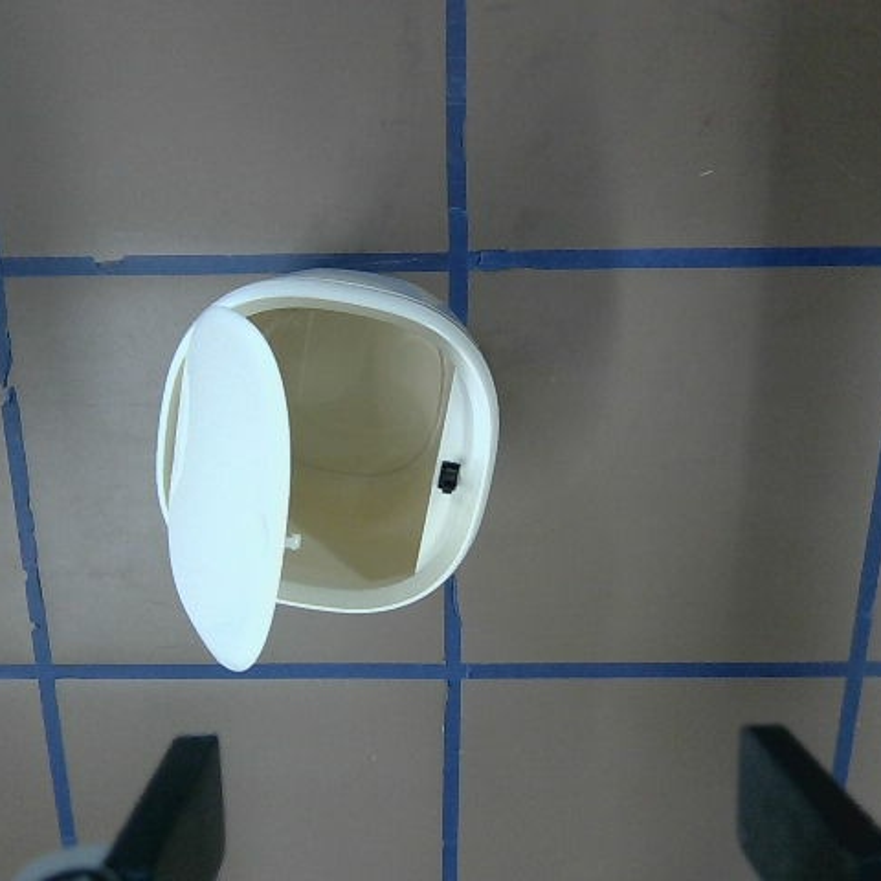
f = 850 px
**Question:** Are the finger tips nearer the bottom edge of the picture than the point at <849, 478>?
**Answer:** yes

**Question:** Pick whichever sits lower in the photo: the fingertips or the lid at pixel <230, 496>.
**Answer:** the fingertips

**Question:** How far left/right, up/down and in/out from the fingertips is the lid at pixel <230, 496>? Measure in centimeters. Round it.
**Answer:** 7 left / 3 up / 12 forward

